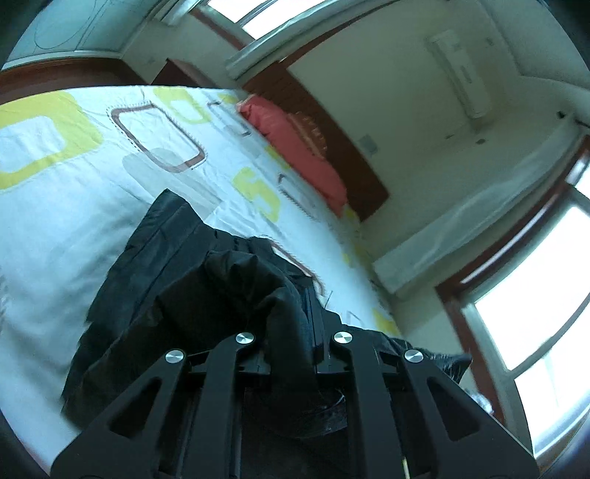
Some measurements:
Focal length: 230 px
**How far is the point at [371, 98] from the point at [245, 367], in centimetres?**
roughly 192.1 cm

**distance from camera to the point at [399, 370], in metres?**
It's 0.063 m away.

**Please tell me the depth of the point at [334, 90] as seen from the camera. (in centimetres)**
Maybe 144.5 cm.

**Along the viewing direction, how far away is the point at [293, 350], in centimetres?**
It's roughly 7.7 cm from the lens.

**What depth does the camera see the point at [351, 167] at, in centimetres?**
Maybe 169.7 cm.

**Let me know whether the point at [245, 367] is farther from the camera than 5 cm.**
Yes.

